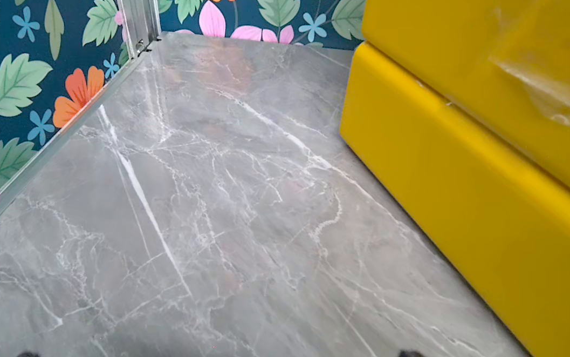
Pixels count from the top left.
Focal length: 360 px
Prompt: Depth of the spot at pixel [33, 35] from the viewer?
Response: It's about 29.1 centimeters away.

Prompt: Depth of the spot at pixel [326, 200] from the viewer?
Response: It's about 26.0 centimeters away.

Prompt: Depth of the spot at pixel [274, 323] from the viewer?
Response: It's about 19.5 centimeters away.

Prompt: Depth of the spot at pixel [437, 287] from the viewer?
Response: It's about 22.2 centimeters away.

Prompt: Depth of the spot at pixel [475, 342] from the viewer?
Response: It's about 20.2 centimeters away.

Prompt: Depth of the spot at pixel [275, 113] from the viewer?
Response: It's about 33.1 centimeters away.

